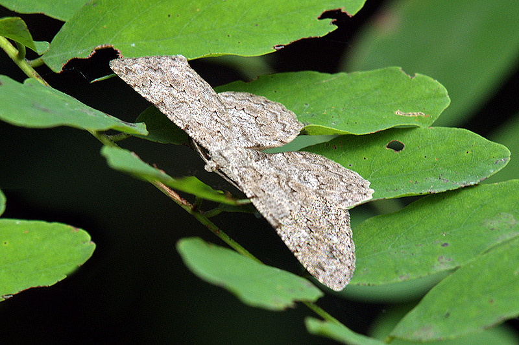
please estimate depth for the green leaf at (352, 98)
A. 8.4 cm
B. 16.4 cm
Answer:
A
